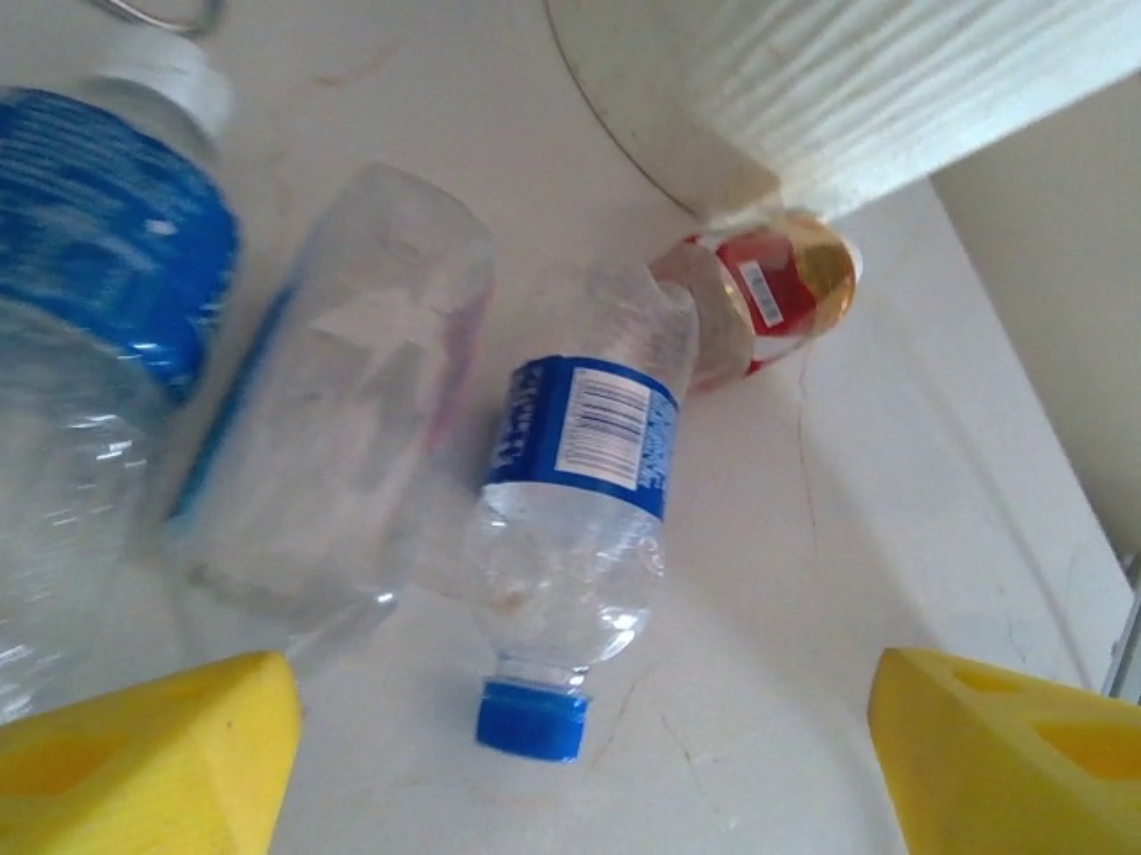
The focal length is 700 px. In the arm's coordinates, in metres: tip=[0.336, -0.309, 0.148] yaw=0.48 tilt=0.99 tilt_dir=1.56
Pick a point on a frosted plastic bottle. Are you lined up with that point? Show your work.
Frosted plastic bottle: at (346, 390)
Going straight down, the gripper lands at: (313, 697)
Error right in the picture ≈ -0.015 m (as if seen from straight overhead; perspective puts the point's pixel right of the landing spot)
Error up in the picture ≈ 0.070 m
Picture right, in the arm's axes = (cos(yaw), sin(yaw)) = (cos(0.48), sin(0.48)) = (0.887, 0.462)
Picture up, in the arm's axes = (-sin(yaw), cos(yaw)) = (-0.462, 0.887)
Move = error right × picture right + error up × picture up = -0.015 × (0.887, 0.462) + 0.070 × (-0.462, 0.887) = (-0.046, 0.055) m
New position = tip + move = (0.336, -0.309) + (-0.046, 0.055) = (0.290, -0.254) m
Distance to move = √((-0.046)² + 0.055²) = 0.072 m
Lined up (within 0.02 m)? 0.072 ≥ 0.02, so no
